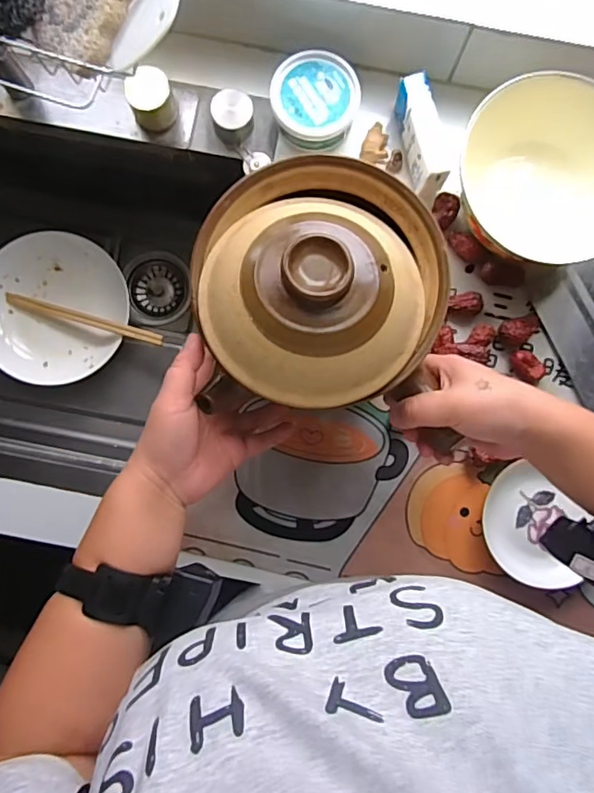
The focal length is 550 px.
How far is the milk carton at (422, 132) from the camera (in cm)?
55.8
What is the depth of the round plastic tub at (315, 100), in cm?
56.6
